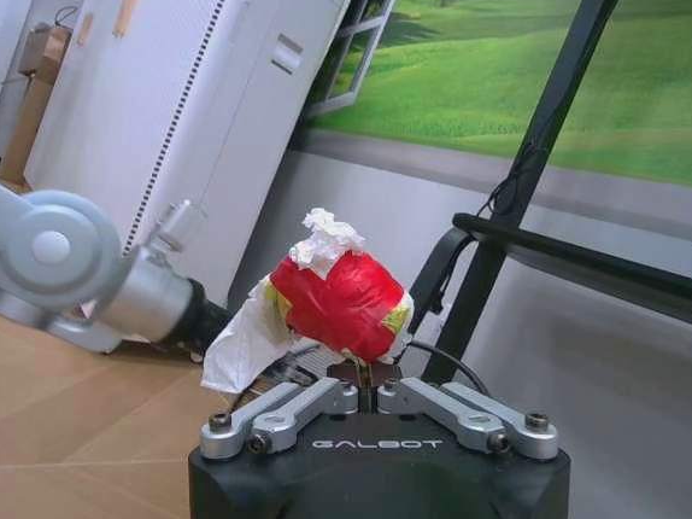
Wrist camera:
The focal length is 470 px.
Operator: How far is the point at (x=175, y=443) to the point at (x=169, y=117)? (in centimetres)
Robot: 70.0
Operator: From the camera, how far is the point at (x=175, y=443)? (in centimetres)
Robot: 88.4
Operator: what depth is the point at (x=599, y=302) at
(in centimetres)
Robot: 81.7
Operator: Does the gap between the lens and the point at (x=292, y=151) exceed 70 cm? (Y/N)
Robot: Y.
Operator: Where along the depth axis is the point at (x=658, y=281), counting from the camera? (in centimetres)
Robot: 49.9
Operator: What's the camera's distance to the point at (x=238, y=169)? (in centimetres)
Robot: 115.1
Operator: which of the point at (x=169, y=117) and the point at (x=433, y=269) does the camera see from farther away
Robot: point at (x=169, y=117)
